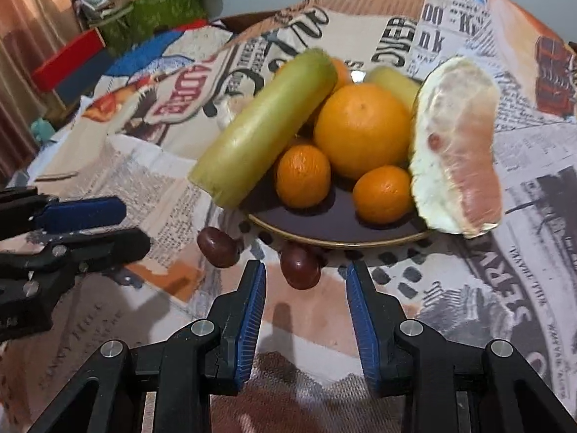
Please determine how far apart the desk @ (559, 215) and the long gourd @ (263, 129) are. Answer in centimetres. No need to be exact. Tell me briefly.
Estimated: 20 cm.
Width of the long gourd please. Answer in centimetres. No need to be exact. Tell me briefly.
About 3 cm.
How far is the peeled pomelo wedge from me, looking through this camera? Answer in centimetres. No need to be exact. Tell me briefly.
Looks like 14 cm.
